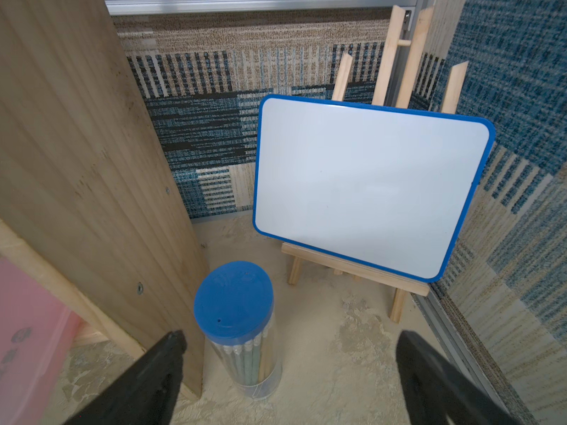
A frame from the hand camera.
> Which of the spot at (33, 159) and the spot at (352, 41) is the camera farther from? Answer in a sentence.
My answer is the spot at (352, 41).
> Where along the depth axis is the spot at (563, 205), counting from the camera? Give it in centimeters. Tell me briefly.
Depth: 24.5 centimetres.
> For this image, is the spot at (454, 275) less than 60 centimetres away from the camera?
yes
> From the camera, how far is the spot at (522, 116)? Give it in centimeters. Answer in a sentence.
The camera is 27.2 centimetres from the spot at (522, 116).
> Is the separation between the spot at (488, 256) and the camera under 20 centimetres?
no
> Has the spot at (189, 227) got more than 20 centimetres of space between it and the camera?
yes
